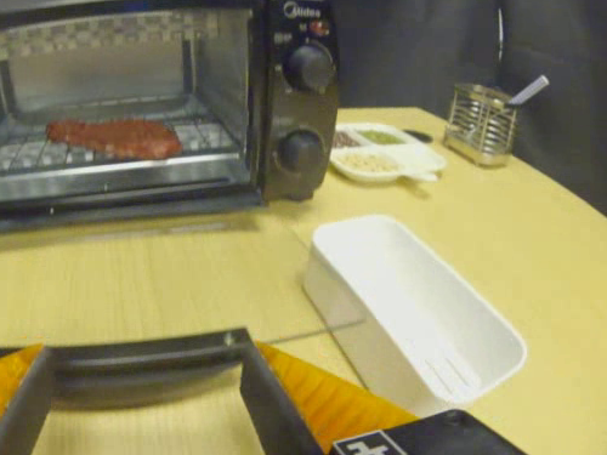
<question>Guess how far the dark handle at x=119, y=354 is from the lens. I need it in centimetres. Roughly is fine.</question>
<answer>~14 cm</answer>
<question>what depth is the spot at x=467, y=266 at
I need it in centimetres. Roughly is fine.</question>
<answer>~32 cm</answer>
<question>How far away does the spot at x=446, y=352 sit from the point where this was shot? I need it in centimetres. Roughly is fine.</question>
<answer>~22 cm</answer>
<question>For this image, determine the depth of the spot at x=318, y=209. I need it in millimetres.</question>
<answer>~362 mm</answer>
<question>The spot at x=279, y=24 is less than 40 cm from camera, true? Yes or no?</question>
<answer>yes</answer>
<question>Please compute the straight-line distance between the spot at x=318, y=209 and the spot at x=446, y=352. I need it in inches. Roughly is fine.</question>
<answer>~8 in</answer>
